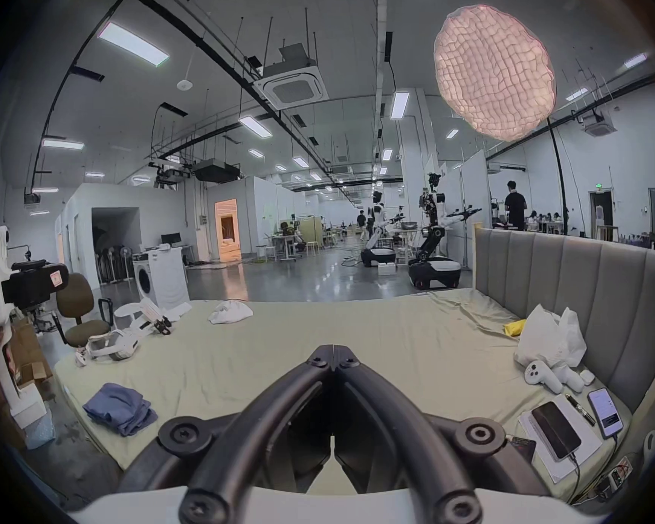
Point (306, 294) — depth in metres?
3.11 meters
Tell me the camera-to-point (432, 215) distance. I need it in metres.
2.53 meters
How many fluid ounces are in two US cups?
16 fluid ounces
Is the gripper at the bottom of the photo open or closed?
The gripper looks closed, with its fingertips together.
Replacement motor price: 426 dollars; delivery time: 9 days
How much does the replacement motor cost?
The replacement motor costs 426 dollars.
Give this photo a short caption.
A bed in a large robotics workspace
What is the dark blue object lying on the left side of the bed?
It is a folded piece of cloth or clothing.
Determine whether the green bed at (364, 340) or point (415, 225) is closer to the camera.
the green bed at (364, 340)
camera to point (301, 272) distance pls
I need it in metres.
4.62 meters
